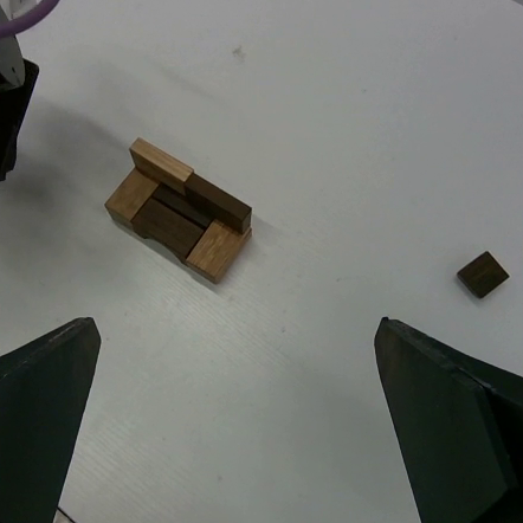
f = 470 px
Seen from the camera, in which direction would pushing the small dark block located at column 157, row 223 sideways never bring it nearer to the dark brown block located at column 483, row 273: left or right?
left

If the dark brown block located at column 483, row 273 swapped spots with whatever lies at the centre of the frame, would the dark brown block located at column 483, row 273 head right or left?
left

